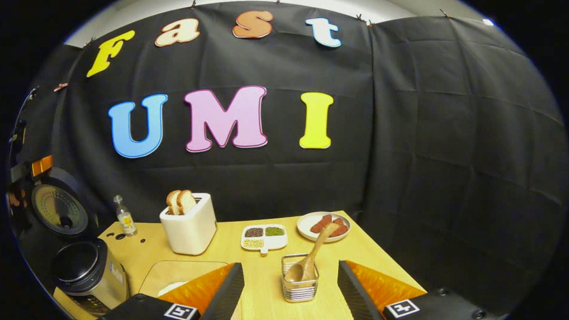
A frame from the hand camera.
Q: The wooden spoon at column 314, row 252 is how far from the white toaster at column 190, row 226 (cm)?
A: 36.2
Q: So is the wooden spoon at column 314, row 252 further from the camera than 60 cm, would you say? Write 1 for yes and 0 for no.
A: 0
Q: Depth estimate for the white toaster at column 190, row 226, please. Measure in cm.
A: 48.2
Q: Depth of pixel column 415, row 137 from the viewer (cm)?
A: 87.3
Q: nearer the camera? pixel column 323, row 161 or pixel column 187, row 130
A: pixel column 187, row 130
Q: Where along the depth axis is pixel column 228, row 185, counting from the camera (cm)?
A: 81.7
